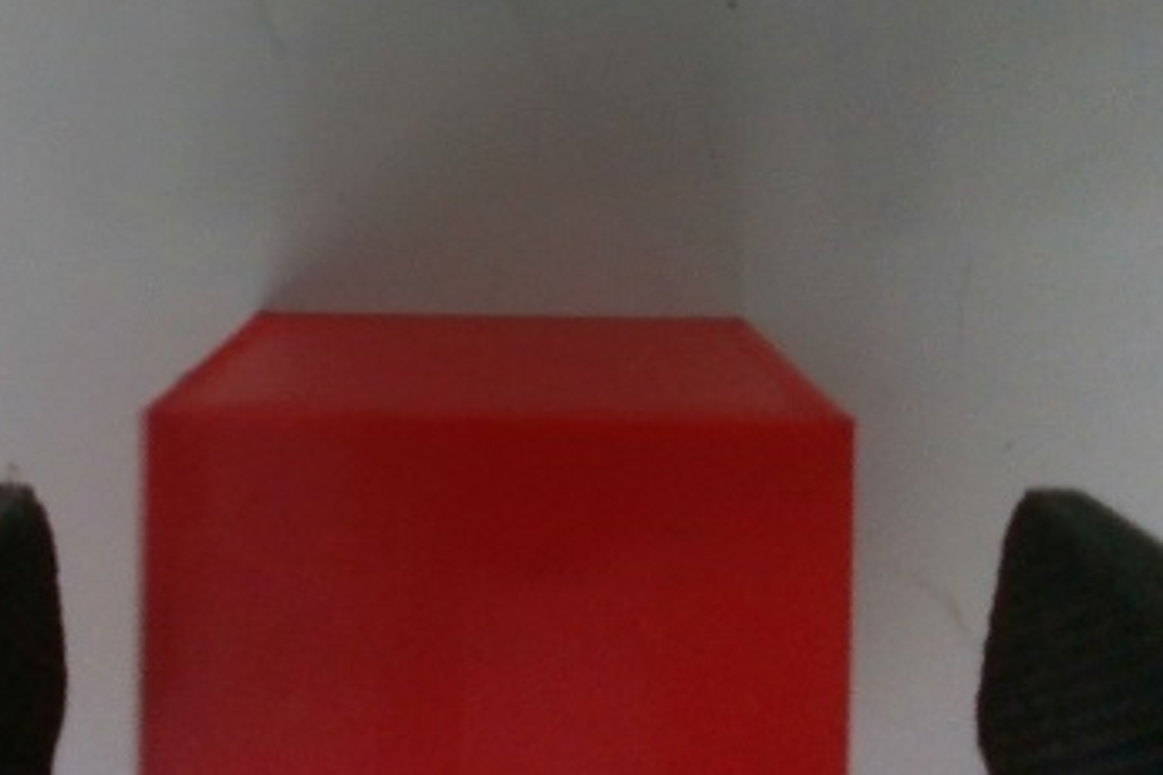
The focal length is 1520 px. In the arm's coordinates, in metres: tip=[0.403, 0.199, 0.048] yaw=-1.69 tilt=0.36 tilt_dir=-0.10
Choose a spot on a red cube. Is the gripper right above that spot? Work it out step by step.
Red cube: at (497, 598)
Where the gripper would land: (507, 627)
Offset right in the picture ≈ -0.001 m
Offset up in the picture ≈ 0.005 m
Picture right, in the arm's axes = (cos(yaw), sin(yaw)) = (cos(-1.69), sin(-1.69)) = (-0.119, -0.993)
Picture up, in the arm's axes = (-sin(yaw), cos(yaw)) = (0.993, -0.119)
Move = offset right · picture right + offset up · picture up = -0.001 · (-0.119, -0.993) + 0.005 · (0.993, -0.119) = (0.005, 0.000) m
Goal = tip + move = (0.403, 0.199) + (0.005, 0.000) = (0.408, 0.199) m
Distance to move = √(0.005² + 0.000²) = 0.005 m
Lined up (within 0.02 m)? 0.005 < 0.02, so yes
